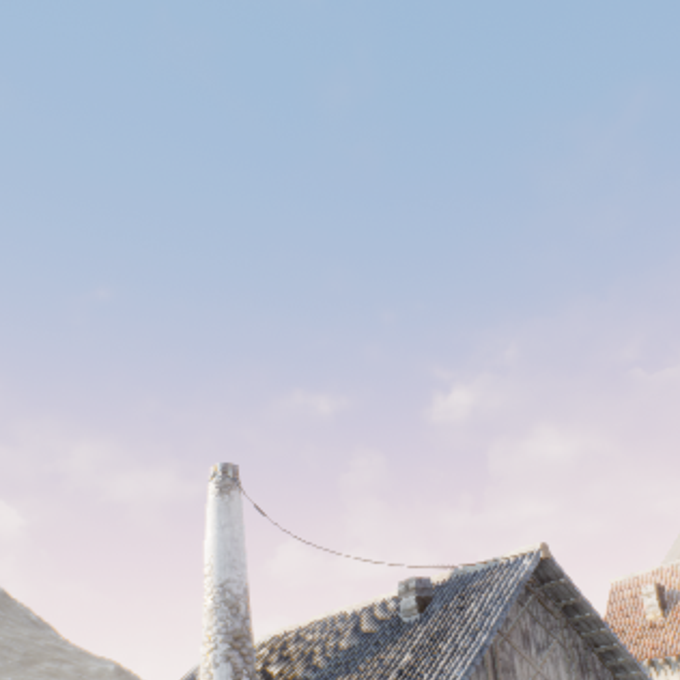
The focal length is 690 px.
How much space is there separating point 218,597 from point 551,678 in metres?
7.28

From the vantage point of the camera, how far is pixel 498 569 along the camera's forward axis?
13.2 metres

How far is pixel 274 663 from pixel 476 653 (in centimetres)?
776

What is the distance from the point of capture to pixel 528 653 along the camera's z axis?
12.2m

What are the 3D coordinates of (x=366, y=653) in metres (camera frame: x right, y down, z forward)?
(0.56, 6.57, 13.40)

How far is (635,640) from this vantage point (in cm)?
1947

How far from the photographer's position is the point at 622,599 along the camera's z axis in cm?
2171

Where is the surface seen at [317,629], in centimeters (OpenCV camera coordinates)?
(-57, 753, 1681)

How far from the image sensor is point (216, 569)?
14967 mm

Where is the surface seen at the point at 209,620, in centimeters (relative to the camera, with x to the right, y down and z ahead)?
(-279, 616, 1439)

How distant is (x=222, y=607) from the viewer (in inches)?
569

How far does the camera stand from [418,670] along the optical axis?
11.2m

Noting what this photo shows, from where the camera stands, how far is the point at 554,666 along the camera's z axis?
12.5 metres

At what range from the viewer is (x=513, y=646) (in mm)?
11955

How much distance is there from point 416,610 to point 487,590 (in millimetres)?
1783
